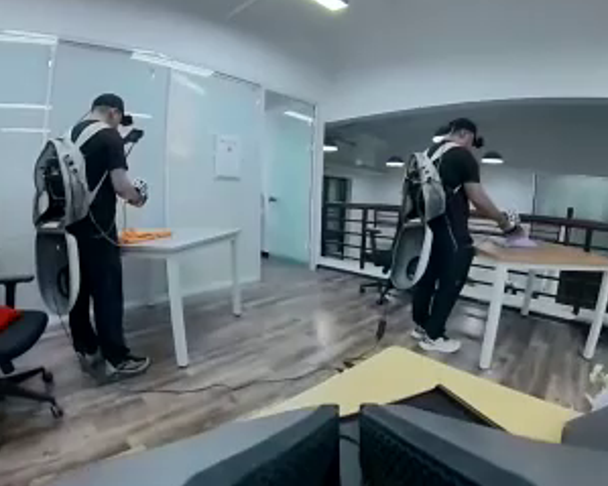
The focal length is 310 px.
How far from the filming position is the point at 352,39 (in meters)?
3.584

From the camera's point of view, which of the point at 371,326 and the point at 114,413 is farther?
the point at 371,326

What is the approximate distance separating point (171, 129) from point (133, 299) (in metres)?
1.591

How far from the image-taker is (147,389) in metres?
1.452

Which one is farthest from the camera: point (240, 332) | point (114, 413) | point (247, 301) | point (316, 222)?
point (316, 222)

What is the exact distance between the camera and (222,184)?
3.188m

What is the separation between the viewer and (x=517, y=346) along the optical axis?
175.9cm

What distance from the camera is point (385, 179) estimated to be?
5126 mm

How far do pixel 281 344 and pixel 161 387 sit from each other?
0.809 metres

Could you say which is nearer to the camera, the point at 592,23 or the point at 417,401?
the point at 417,401

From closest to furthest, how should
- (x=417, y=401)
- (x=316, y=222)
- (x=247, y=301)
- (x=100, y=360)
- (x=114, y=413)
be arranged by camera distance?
(x=417, y=401)
(x=114, y=413)
(x=100, y=360)
(x=247, y=301)
(x=316, y=222)

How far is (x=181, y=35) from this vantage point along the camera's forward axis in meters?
2.632

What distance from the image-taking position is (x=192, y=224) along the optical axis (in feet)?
9.893

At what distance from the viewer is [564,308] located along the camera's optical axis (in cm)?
225.5

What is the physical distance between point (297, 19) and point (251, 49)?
851 millimetres

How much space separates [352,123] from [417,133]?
1.432 m

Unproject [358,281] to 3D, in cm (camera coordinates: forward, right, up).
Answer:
(359.2, 64.7, -46.0)

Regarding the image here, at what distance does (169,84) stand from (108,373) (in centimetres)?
245.6

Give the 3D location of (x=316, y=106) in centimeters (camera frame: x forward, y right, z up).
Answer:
(392.6, 13.2, 180.7)

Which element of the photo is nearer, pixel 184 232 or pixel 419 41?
pixel 184 232

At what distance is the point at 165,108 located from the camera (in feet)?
8.775

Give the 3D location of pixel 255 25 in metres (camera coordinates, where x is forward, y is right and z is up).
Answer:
(3.103, -0.600, 2.431)

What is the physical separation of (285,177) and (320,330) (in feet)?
8.775
